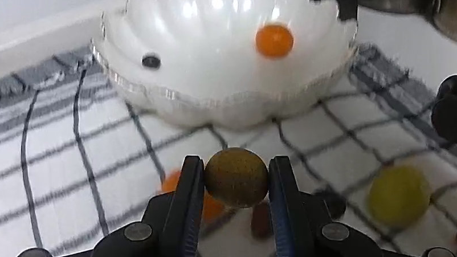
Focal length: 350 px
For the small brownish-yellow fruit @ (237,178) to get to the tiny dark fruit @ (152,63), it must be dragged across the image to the left.
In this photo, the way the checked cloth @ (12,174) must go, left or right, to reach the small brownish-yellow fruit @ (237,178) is right.
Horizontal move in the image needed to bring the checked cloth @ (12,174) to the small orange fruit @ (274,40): right.
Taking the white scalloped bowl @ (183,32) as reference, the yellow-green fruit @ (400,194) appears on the right side in the photo.
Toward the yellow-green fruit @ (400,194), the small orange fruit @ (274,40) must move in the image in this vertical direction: down.
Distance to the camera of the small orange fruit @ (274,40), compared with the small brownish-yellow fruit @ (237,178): farther.
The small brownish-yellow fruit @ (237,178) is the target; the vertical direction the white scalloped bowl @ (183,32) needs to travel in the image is down.
